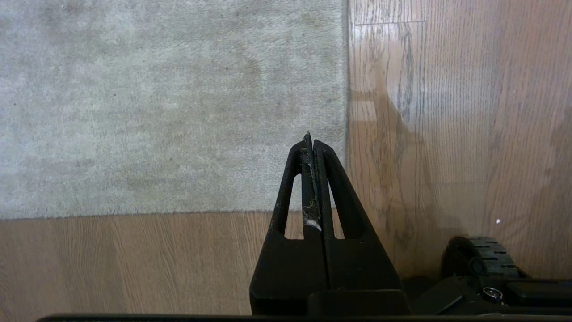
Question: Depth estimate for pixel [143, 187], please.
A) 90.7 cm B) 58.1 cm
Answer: B) 58.1 cm

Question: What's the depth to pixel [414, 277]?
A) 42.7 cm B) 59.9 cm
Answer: B) 59.9 cm

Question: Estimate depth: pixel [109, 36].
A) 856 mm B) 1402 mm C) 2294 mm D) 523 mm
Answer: D) 523 mm

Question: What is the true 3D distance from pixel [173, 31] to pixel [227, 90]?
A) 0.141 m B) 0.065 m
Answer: A) 0.141 m

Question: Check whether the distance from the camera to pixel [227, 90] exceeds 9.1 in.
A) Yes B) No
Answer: A) Yes

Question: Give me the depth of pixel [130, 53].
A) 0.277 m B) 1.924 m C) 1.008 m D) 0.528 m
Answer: D) 0.528 m

